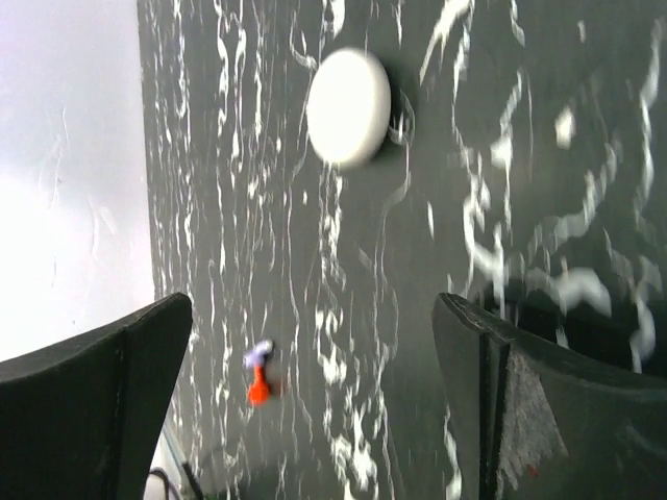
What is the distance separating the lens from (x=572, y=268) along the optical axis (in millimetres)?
121

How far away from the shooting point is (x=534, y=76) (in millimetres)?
126

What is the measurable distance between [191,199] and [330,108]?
323 mm

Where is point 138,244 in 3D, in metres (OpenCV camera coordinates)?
(-0.347, -0.017, 0.723)

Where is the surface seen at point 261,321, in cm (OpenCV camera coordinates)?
(-5.8, 5.3, 32.3)

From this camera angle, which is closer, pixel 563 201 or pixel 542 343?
pixel 542 343

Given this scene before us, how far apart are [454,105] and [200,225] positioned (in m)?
0.345

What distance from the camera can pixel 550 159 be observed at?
0.408ft

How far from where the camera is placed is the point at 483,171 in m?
0.145

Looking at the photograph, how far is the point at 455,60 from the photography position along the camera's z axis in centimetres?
15.0

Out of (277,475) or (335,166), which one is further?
(277,475)

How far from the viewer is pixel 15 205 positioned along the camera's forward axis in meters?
0.620

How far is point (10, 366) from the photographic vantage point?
7.9 centimetres

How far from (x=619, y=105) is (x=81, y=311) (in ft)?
2.587

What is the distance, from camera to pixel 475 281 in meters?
0.151

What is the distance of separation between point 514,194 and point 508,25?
0.055 meters

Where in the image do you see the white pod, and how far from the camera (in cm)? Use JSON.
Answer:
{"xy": [349, 92], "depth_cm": 17.1}

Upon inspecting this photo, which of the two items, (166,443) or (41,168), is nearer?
(41,168)
